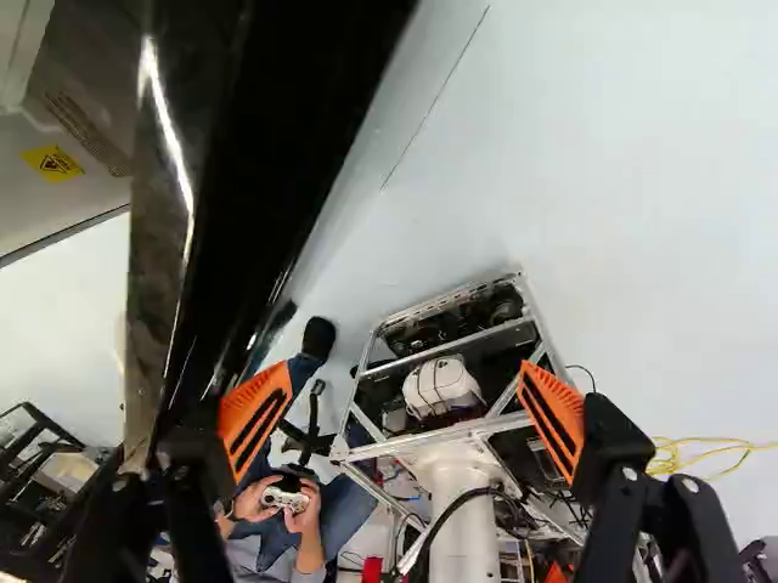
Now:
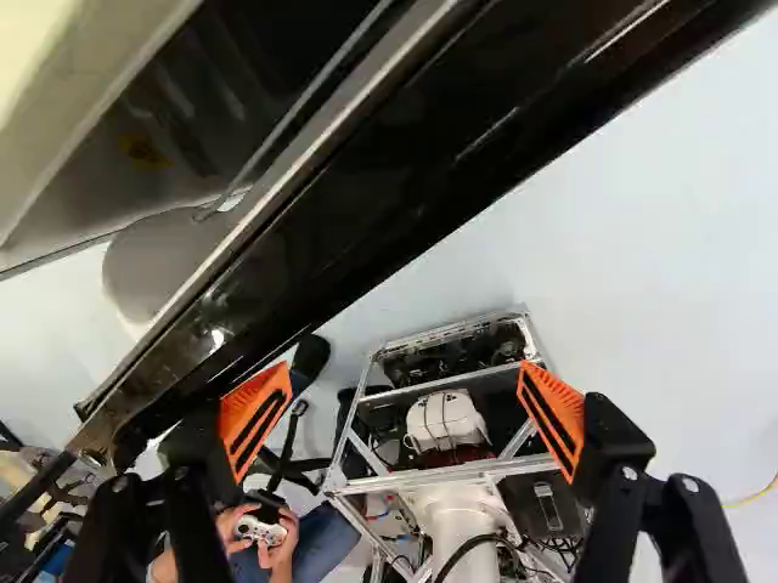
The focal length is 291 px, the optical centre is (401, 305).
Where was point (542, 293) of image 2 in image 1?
[538, 248]
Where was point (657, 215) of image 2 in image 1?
[653, 147]
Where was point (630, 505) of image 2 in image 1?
on the gripper
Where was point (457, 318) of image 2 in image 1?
[454, 284]
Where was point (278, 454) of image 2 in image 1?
[306, 431]
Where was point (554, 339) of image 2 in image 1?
[552, 292]
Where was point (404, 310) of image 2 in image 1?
[399, 283]
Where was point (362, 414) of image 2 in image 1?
[367, 388]
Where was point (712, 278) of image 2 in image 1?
[724, 210]
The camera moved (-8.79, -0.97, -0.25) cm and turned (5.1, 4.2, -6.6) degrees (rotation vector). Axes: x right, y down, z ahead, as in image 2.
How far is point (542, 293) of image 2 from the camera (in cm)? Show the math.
In image 1: (538, 248)
Lens distortion: small
Corrected for the turn = (538, 248) rotated by (-5.1, -4.2, 6.6) degrees = (515, 290)
Shift in x = 515 − 542 = -27 px
Pixels from centre = 515 − 401 = 114 px
Depth = (focal length × move right − pixels from centre × move ahead) / shift = (291 × (-8.79) − 114 × (-0.25)) / (-27) = (-2557.89 − (-28.5)) / (-27) = -2529.39 / (-27) = 93.7 cm
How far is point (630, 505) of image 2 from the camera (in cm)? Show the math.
In image 1: it moves with the camera, so can't triangulate
Depth by eye ≈ 9.3 cm
